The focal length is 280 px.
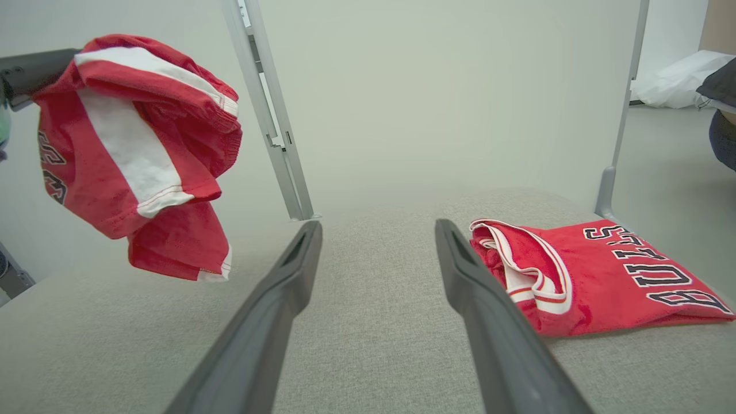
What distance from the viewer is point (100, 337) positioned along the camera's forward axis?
339 mm

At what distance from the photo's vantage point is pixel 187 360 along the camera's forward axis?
0.291 meters

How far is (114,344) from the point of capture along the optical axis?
32.5 centimetres

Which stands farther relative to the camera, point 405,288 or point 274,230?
point 274,230

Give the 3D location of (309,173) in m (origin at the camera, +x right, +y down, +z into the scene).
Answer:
(-0.167, -0.096, 0.833)

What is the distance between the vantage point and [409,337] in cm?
28.1

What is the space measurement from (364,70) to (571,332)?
0.688 m

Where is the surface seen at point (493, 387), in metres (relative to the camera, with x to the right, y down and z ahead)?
(0.028, 0.040, 0.061)

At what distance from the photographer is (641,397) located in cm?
20.6

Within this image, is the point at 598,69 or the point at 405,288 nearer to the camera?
the point at 405,288

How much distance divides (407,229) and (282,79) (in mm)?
533

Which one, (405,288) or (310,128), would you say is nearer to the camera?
(405,288)

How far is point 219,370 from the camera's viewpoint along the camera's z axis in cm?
5.6

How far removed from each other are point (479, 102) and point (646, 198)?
0.799 meters

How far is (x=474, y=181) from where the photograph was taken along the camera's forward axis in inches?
33.93

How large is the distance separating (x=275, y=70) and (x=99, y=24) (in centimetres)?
43.6

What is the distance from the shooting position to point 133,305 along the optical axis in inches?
15.30

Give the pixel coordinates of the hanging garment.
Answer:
[138,149]
